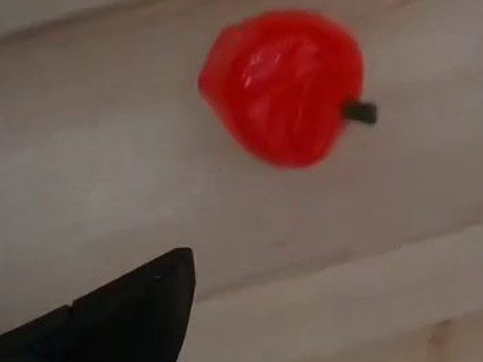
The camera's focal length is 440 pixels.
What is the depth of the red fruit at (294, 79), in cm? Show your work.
Real size ~ 5.4 cm
Edge pixels: (225, 127), (353, 38)
Apparent size = sqrt((353 - 225)**2 + (127 - 38)**2) = 156 px
Depth = focal length * real size / apparent size = 440 * 5.4 / 156 = 15.2 cm
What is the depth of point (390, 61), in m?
0.192
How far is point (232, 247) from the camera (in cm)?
21.0
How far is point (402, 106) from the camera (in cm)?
19.7
